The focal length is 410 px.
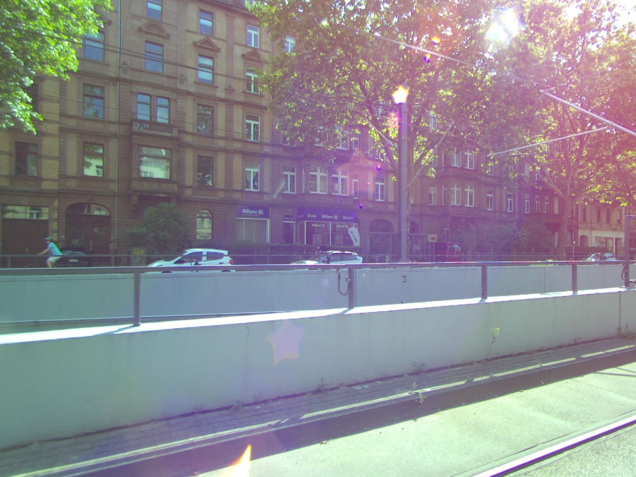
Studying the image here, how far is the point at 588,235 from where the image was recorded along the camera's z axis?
54.2 meters

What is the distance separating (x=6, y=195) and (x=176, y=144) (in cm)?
1032

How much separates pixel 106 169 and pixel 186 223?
21.8ft

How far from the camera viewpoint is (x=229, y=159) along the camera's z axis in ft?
104

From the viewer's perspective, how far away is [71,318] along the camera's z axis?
9863mm

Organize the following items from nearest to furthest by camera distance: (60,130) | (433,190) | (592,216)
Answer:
(60,130)
(433,190)
(592,216)

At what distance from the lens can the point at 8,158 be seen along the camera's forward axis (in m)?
25.7

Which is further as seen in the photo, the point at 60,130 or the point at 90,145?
the point at 90,145

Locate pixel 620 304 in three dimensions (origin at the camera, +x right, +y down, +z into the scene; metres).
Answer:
(4.95, 1.04, 6.48)

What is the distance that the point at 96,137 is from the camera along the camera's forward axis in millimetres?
27951

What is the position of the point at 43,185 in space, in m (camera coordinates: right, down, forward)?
(-16.84, -3.13, 26.48)

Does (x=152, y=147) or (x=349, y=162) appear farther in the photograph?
(x=349, y=162)

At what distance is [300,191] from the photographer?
33736 millimetres

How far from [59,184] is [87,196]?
163cm

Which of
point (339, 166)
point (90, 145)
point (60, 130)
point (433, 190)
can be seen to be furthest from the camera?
point (433, 190)

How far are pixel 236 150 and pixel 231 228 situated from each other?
5749 mm

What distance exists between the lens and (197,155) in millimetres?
33595

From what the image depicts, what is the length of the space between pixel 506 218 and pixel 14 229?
45115 mm

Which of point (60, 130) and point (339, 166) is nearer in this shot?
point (60, 130)

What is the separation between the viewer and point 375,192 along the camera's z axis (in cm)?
3896

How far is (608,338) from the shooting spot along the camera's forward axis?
609 centimetres

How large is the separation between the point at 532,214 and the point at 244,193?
28844 millimetres

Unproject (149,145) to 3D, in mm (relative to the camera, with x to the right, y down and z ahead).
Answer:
(-11242, -5956, 28449)
